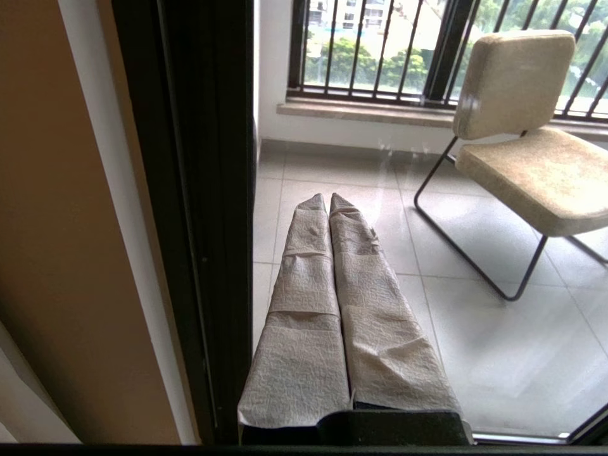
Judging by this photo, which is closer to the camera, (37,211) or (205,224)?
(37,211)

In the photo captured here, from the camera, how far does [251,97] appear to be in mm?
468

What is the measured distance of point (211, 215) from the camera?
0.597 m

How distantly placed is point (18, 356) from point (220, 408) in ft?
1.802

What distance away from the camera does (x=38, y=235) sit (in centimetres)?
43.5

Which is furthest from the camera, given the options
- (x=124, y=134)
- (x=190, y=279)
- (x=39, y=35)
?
(x=190, y=279)

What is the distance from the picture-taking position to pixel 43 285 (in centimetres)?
48.6

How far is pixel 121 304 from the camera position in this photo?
506mm

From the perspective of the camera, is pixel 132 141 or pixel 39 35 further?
pixel 132 141

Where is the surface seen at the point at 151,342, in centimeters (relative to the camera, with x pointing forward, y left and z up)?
(55.5, 20.8, -15.7)

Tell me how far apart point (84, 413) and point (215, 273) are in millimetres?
339

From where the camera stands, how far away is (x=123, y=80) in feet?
1.329

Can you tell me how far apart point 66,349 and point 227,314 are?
0.885 feet

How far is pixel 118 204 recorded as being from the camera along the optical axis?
417mm

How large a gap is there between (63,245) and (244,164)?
0.233 meters

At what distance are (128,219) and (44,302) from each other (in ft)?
0.575

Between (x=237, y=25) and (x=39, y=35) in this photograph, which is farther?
(x=237, y=25)

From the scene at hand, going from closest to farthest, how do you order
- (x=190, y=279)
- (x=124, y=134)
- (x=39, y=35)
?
(x=39, y=35) < (x=124, y=134) < (x=190, y=279)

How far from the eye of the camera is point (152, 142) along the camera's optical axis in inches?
17.82

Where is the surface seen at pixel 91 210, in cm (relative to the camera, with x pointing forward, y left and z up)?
(41.2, 21.4, 1.7)

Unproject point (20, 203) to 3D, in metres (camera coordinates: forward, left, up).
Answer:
(0.409, 0.286, 0.025)

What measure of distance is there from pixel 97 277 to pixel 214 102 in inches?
9.63

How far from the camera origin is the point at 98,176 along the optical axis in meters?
0.385
